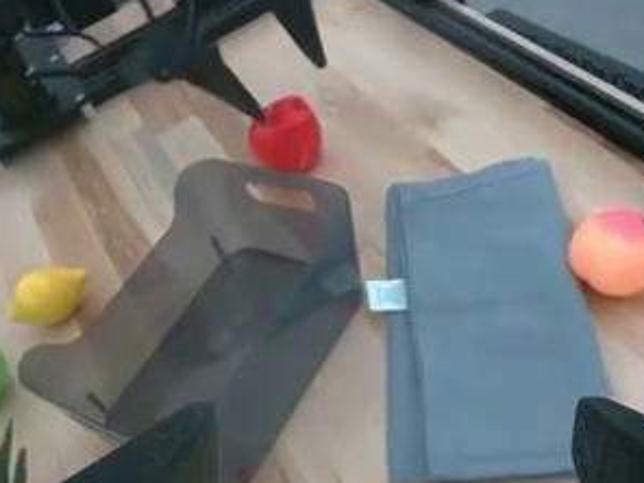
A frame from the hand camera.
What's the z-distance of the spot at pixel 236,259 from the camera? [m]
~0.537 m.
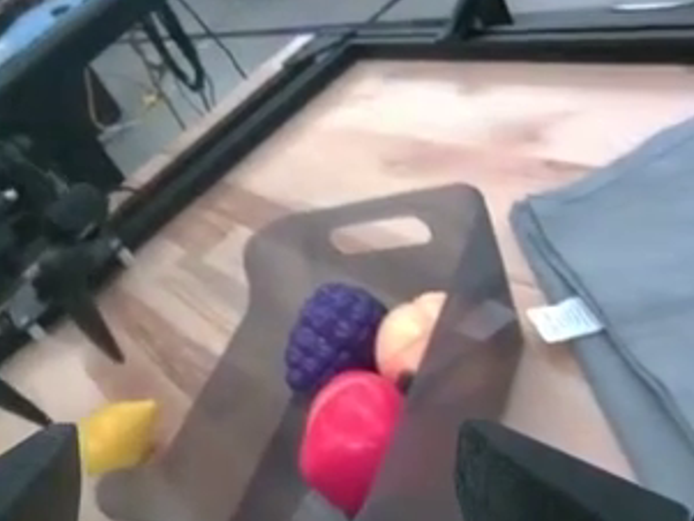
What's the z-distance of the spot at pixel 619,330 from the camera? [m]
~0.356 m.
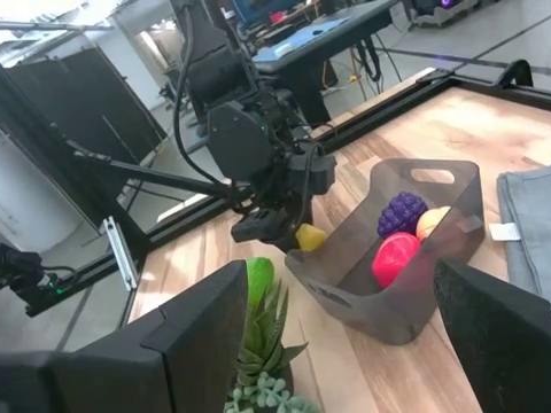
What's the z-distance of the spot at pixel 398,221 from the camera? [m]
~0.423 m.
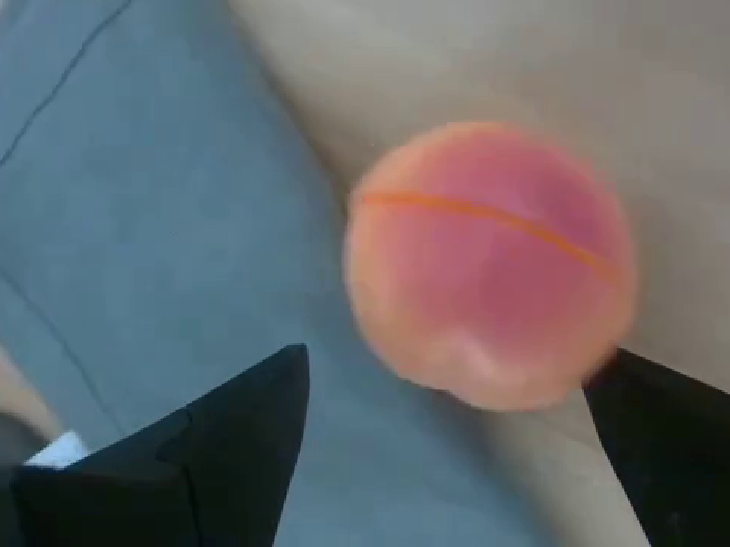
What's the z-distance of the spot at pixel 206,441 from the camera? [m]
~0.065 m.
